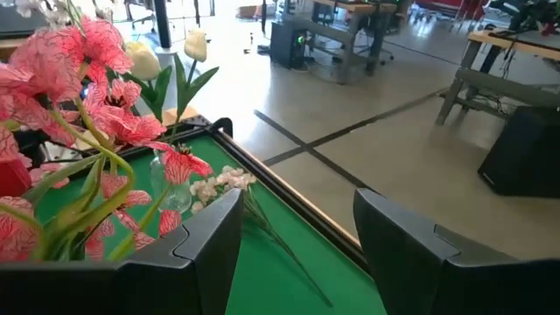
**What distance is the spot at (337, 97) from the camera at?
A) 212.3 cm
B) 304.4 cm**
B)

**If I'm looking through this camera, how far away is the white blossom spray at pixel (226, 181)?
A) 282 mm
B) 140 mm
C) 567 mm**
C)

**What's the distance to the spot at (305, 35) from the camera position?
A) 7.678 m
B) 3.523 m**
B)

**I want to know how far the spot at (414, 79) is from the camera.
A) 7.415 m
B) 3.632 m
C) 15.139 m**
B)

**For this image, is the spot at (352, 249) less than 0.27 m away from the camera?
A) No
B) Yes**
A)

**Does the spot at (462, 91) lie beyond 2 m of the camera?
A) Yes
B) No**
A)

